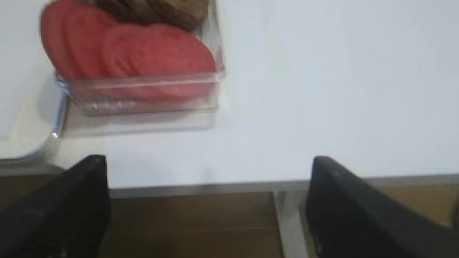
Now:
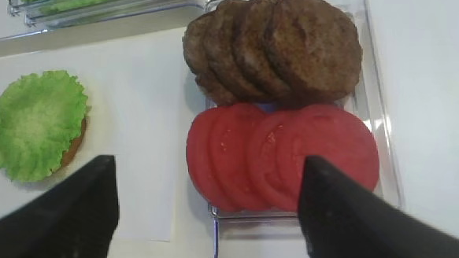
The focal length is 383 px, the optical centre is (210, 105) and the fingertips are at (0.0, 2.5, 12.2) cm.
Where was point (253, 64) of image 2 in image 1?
out of view
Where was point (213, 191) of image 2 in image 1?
[62, 55]
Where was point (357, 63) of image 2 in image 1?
[204, 6]
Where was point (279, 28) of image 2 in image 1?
out of view
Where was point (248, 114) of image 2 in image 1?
[105, 17]
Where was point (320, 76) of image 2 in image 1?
out of view
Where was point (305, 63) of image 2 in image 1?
out of view
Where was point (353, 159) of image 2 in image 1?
[193, 64]
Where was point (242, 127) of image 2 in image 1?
[98, 23]
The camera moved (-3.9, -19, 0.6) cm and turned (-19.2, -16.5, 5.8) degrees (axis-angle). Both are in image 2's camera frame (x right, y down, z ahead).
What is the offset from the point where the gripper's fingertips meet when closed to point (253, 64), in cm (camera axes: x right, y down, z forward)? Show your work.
In image 1: out of view, so can't triangulate
Depth by eye ≈ 29.1 cm
Right of the camera = (x − centre x) × depth ÷ focal length = (253 − 210) × 29.1 ÷ 383 = 3.3 cm
Down from the camera = (y − centre y) × depth ÷ focal length = (64 − 105) × 29.1 ÷ 383 = -3.1 cm
From the fingertips = (right, down, depth) − fingertips = (3.3, -3.1, 29.1) − (0.0, 2.5, 12.2) = (3.3, -5.6, 16.9) cm
Would the fingertips close on that exact spot? no
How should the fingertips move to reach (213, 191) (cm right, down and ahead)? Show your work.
In image 1: (62, 55)
Lens distortion: small
Without the rotation = (62, 55) rotated by (19.2, 16.5, -5.8) degrees = (161, -68)
Parallax in y = -68 − 191 = -259 px
Pixels from centre = -68 − 105 = -173 px
Depth = (focal length × move down − pixels from centre × move ahead) ÷ parallax = (383 × (-19) − (-173) × 0.6) ÷ (-259) = (-7277 − (-103.8)) ÷ (-259) = -7173.2 ÷ (-259) = 27.7 cm
Right of the camera = (x − centre x) × depth ÷ focal length = (213 − 210) × 27.7 ÷ 383 = 0.2 cm
Down from the camera = (y − centre y) × depth ÷ focal length = (191 − 105) × 27.7 ÷ 383 = 6.2 cm
From the fingertips = (right, down, depth) − fingertips = (0.2, 6.2, 27.7) − (0.0, 2.5, 12.2) = (0.2, 3.7, 15.5) cm
Would the fingertips close on that exact spot? no
